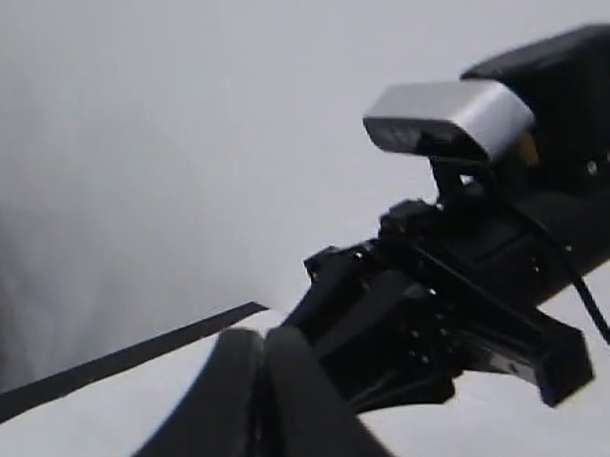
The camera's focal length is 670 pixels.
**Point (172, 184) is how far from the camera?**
89.2 centimetres.

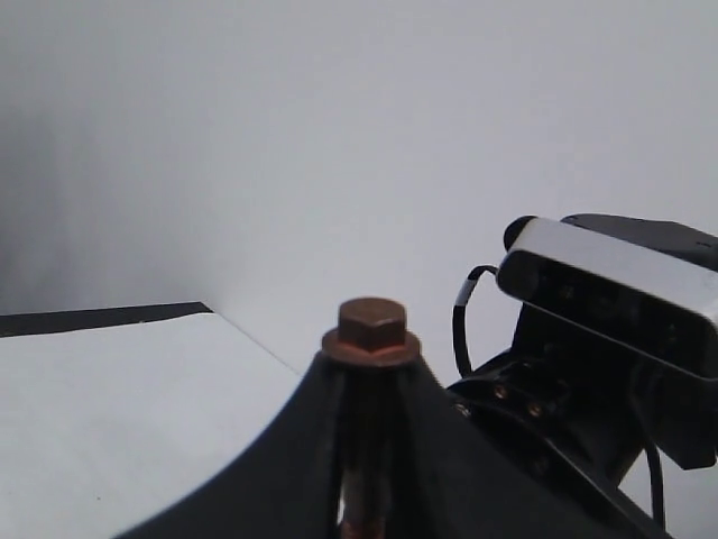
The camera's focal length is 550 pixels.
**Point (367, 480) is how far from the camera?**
10.6 centimetres.

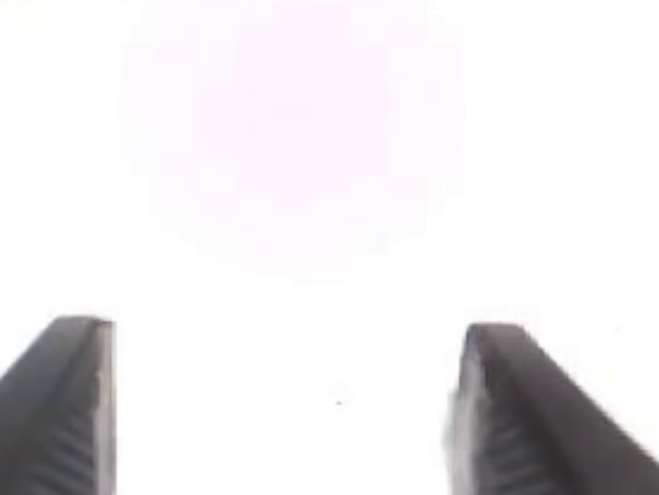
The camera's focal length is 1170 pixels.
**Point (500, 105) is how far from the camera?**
17.1 centimetres.

